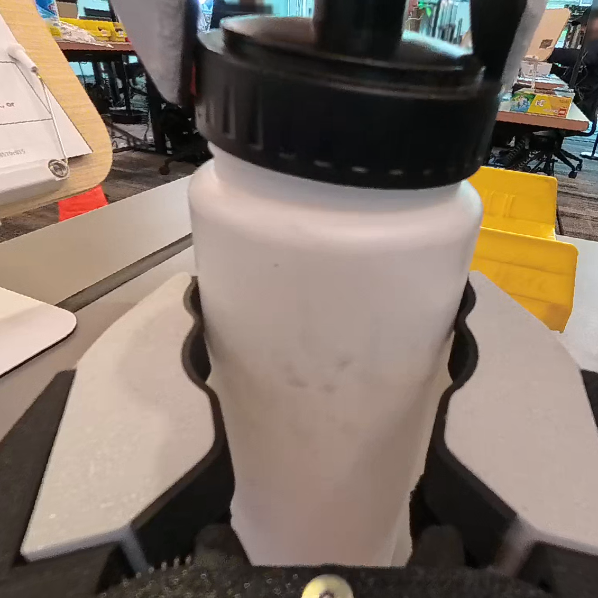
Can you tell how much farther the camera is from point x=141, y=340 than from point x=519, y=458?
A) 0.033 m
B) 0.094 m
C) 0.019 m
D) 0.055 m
A

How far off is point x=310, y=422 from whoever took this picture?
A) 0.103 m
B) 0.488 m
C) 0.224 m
A

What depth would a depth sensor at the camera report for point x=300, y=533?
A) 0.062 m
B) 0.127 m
B

